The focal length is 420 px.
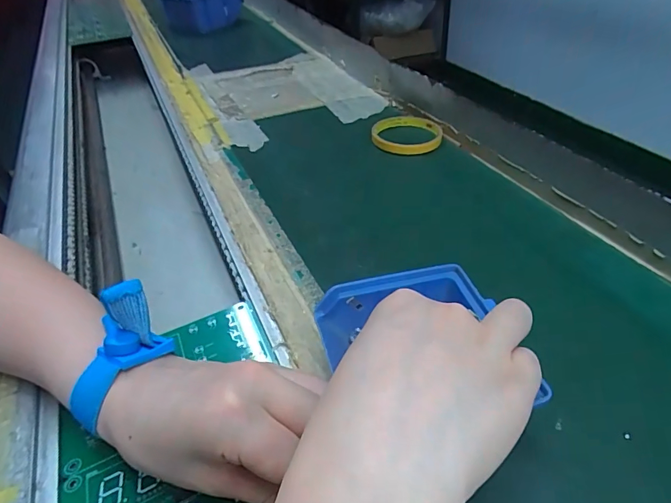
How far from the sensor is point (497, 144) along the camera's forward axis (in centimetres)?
41.5

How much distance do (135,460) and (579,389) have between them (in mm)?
241

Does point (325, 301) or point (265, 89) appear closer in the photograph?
point (325, 301)

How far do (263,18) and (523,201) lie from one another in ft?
3.142

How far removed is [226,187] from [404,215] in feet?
0.613

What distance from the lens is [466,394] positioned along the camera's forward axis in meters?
0.143

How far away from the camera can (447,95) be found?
0.471 metres

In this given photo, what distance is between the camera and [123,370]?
0.229 m

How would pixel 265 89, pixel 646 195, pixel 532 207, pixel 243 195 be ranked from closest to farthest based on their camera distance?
pixel 646 195 < pixel 532 207 < pixel 243 195 < pixel 265 89

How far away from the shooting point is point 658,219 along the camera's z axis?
28.0 centimetres

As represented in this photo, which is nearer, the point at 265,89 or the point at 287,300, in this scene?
the point at 287,300

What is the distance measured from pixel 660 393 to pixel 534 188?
0.214 metres

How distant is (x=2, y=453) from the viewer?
0.249 m

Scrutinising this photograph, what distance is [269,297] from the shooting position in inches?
12.44

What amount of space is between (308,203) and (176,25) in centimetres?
81.0

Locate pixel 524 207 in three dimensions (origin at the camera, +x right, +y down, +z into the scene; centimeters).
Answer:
(17.6, -4.1, 37.0)

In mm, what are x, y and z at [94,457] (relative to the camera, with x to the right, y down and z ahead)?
(-134, 116, 250)

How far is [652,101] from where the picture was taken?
1.502 m

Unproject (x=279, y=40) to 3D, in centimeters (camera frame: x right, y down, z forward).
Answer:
(-11.7, -45.2, 90.8)

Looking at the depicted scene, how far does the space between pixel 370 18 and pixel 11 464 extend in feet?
9.308

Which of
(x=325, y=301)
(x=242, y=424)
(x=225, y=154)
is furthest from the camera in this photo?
(x=225, y=154)

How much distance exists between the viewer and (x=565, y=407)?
22.6 centimetres

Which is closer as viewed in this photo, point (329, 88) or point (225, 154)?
point (225, 154)
